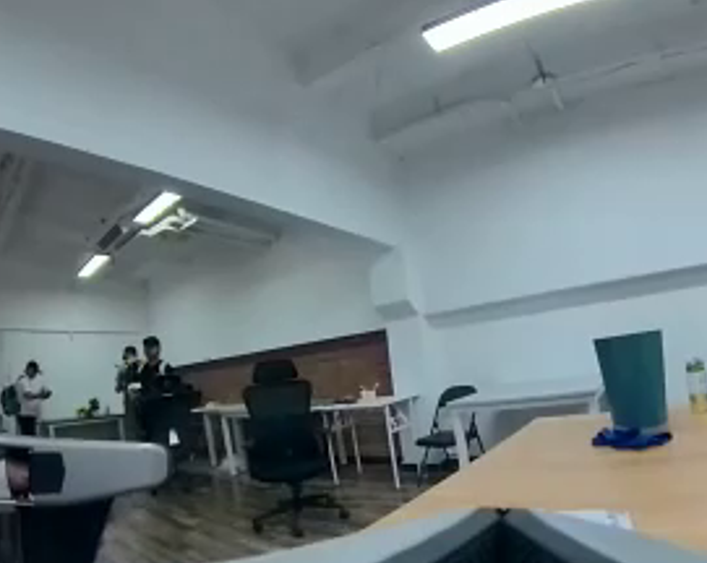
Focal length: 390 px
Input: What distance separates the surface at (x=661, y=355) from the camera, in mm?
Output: 856 mm
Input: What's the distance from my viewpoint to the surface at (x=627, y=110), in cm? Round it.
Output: 257 cm
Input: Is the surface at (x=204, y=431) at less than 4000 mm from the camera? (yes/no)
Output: No
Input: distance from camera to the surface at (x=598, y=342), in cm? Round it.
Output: 97 cm
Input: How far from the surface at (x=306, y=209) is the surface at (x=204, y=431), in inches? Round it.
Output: 150 in
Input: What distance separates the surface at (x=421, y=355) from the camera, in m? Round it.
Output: 3.54 m
